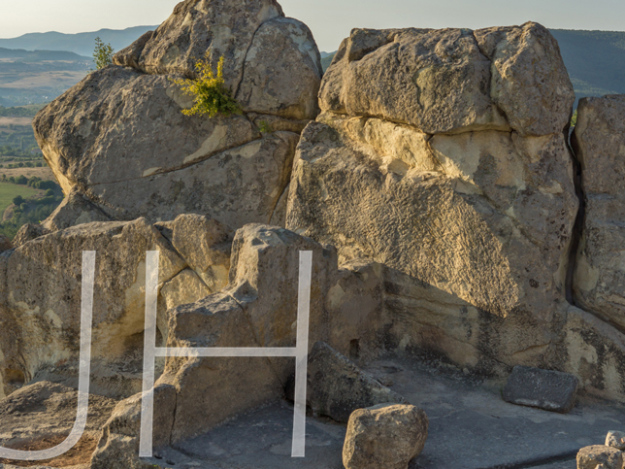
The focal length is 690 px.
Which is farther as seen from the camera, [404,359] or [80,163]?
[80,163]

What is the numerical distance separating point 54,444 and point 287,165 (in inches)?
191

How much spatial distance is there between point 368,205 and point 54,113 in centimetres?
571

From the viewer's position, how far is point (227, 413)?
20.3 feet

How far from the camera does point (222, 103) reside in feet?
32.6

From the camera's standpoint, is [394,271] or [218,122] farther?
[218,122]

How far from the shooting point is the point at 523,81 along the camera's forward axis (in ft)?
23.1

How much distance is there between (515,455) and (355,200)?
3619mm

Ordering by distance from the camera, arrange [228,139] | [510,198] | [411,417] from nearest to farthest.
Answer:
1. [411,417]
2. [510,198]
3. [228,139]

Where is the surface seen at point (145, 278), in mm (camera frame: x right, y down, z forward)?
(-1935, 505, 7963)

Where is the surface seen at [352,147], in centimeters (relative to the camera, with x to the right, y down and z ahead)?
(50, -109, 862)

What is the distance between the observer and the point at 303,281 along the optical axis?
7011 mm

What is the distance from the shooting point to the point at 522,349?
738 centimetres

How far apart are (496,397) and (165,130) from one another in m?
6.00

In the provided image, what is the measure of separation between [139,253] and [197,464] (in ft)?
10.3

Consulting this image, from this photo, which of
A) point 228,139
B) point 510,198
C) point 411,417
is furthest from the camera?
point 228,139

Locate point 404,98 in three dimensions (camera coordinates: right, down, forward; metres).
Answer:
(1.04, -1.54, 7.80)

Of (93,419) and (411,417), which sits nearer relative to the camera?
(411,417)

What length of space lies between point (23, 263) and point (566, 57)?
77.5 meters

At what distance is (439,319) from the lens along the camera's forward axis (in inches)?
308

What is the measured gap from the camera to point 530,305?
7.25 metres

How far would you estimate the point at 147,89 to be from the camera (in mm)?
10434

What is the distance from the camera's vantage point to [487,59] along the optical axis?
24.1 feet
